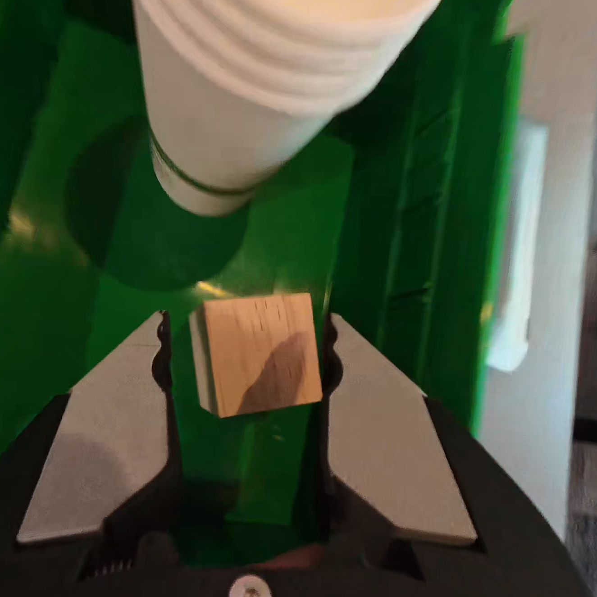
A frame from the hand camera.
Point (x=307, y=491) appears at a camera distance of 19.9 cm.
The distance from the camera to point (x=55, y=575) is 4.5 cm.
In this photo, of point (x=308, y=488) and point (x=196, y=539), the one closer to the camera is point (x=196, y=539).
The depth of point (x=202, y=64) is 10.5 cm.
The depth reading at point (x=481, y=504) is 6.7 cm.
